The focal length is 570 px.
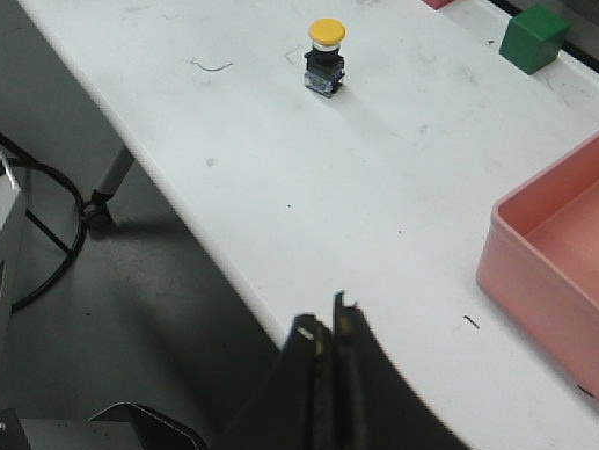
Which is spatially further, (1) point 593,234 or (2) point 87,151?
(2) point 87,151

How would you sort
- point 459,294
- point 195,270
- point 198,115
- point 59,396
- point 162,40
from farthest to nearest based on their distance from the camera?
point 195,270 → point 59,396 → point 162,40 → point 198,115 → point 459,294

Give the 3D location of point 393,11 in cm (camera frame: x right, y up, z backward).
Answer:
(11.8, 26.9, -70.6)

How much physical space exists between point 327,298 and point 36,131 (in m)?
1.406

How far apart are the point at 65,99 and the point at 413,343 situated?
1.530 meters

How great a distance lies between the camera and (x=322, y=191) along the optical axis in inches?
21.59

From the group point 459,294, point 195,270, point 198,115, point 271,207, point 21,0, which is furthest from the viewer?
point 195,270

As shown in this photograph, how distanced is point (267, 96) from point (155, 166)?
14.5cm

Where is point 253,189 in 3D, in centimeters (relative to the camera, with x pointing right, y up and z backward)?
(-4.5, 3.4, -54.9)

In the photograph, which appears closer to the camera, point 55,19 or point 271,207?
point 271,207

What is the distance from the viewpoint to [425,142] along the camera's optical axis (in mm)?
585

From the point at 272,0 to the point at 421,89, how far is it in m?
0.232

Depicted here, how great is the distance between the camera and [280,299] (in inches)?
19.14

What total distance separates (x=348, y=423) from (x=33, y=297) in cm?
138.6

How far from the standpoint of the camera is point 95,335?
1279 millimetres

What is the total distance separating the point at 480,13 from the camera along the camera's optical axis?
2.300ft

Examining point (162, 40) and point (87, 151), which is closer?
point (162, 40)

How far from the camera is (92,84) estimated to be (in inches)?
24.65

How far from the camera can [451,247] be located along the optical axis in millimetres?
513

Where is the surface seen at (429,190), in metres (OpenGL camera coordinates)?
(0.126, 0.033, -0.550)

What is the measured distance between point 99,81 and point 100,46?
0.193ft

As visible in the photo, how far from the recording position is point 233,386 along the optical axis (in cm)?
121.5

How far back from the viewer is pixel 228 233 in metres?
0.523
